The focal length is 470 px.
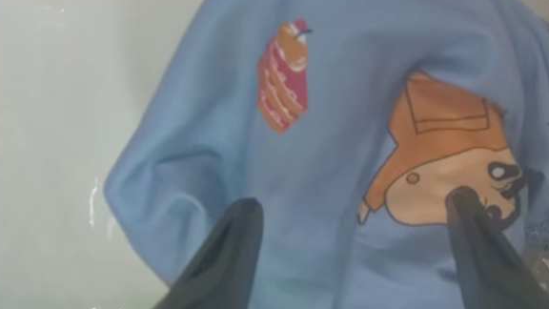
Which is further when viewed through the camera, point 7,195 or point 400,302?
point 7,195

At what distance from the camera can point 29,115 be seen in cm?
20.7

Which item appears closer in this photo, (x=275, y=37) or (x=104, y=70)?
(x=275, y=37)

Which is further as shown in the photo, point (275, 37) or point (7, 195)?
point (7, 195)

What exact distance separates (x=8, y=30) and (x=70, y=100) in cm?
3.5

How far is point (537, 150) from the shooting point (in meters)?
0.109

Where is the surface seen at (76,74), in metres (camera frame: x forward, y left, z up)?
(0.202, 0.078, 0.032)

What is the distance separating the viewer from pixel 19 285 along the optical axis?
0.217 metres

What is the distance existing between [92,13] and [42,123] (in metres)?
0.049

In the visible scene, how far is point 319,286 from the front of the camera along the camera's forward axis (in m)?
0.121

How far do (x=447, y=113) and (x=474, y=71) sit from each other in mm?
11

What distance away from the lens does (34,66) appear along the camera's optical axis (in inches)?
7.97

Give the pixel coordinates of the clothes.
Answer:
(331, 31)

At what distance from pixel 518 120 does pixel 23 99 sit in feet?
0.616

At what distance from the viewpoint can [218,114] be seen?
0.115 metres

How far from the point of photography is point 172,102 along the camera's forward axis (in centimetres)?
11.3

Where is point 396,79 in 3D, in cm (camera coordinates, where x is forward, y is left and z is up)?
(10.4, -2.8, 1.7)

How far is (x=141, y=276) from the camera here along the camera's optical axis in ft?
0.689
